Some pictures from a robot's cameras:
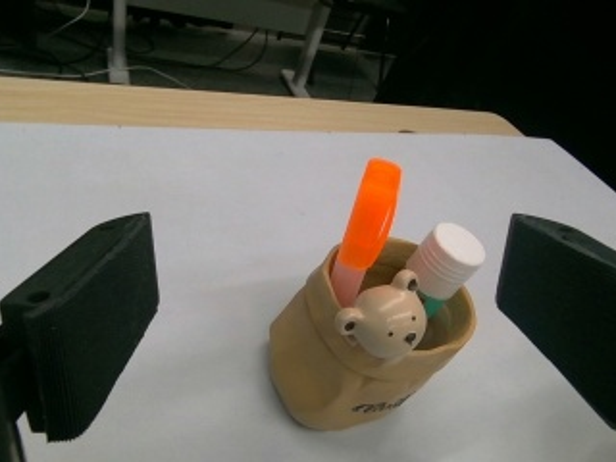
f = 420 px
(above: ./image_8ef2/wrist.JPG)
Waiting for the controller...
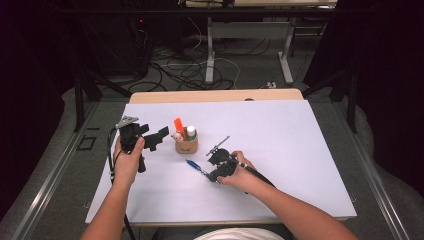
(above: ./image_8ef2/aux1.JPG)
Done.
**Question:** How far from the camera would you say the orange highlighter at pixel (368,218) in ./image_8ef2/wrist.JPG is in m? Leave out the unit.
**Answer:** 0.156

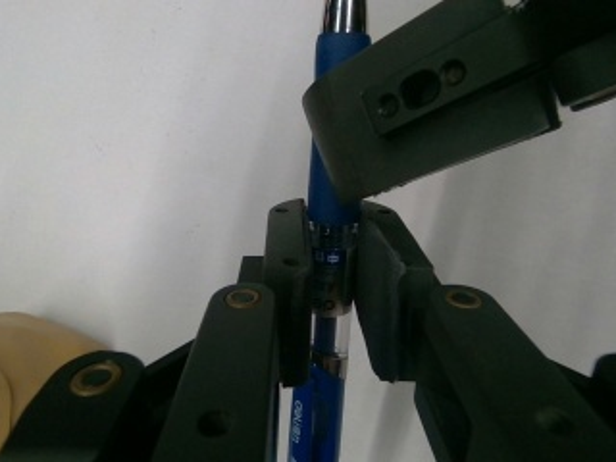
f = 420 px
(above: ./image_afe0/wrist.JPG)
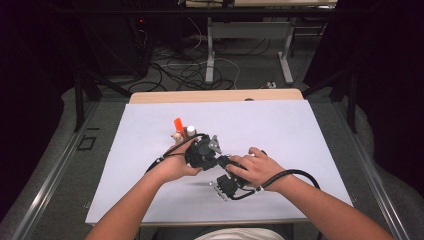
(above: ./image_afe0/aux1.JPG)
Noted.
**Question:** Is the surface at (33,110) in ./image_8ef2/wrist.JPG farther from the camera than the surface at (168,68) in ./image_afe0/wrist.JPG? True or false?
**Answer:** True.

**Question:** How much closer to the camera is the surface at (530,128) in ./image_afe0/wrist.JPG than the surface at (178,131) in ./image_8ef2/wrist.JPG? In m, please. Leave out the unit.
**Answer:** 0.291

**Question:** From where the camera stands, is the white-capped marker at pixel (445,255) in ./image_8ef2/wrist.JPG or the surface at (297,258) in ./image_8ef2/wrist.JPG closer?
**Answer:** white-capped marker at pixel (445,255) in ./image_8ef2/wrist.JPG

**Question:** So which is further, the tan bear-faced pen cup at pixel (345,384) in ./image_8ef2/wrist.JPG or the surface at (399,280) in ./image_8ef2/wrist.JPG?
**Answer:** tan bear-faced pen cup at pixel (345,384) in ./image_8ef2/wrist.JPG

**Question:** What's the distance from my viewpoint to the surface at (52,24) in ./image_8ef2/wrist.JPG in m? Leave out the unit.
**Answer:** 1.594

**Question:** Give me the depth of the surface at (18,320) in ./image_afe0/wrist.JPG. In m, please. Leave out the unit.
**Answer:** 0.162

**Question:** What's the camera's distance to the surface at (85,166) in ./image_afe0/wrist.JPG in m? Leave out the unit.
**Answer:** 0.199

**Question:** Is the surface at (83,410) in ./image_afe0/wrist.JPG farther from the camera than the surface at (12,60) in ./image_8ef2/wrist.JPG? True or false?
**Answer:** False.

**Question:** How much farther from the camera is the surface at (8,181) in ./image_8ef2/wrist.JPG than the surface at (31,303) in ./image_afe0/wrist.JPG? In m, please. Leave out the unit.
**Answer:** 0.068

